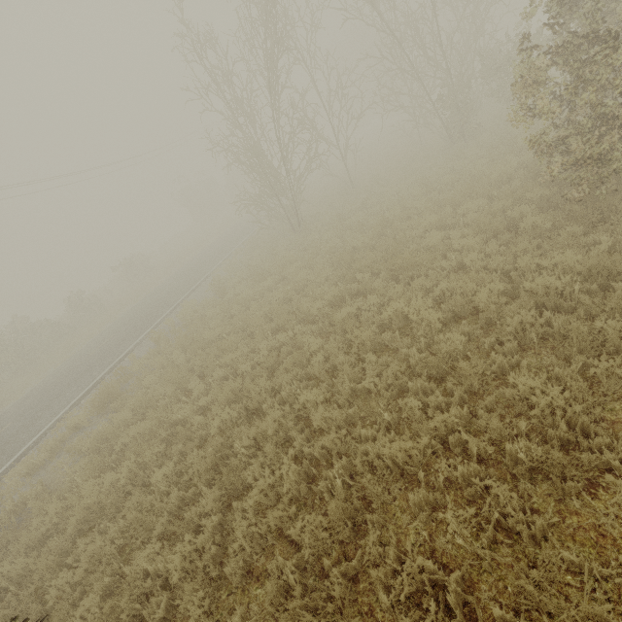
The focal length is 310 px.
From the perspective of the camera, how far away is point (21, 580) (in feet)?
19.4

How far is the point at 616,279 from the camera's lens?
16.7 feet

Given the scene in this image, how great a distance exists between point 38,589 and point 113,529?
196 centimetres

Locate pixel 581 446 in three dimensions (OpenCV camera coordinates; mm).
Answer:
(3087, 1546, 3547)

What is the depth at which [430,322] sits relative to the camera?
6.06 metres

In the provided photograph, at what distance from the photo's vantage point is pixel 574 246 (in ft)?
19.5

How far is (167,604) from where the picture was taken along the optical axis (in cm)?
425

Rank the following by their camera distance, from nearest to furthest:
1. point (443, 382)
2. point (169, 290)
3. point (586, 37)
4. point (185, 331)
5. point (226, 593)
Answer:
1. point (226, 593)
2. point (443, 382)
3. point (586, 37)
4. point (185, 331)
5. point (169, 290)

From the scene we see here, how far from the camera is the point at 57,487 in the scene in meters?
8.04

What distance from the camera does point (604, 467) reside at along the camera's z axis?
3426 millimetres

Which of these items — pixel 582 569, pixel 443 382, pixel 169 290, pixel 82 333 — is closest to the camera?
pixel 582 569

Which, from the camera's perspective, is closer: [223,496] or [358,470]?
[358,470]

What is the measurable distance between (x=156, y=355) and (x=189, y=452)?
679 cm

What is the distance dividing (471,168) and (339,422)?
11947mm

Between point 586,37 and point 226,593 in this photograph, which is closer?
point 226,593

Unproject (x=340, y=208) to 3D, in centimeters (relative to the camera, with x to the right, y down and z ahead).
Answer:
(165, -571, 1731)

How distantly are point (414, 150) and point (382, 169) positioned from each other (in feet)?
8.43

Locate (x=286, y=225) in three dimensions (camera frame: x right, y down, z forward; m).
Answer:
(-1.64, -5.62, 20.56)

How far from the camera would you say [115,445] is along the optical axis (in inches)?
312

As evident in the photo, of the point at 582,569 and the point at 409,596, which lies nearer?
the point at 582,569

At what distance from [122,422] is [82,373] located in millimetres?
7622
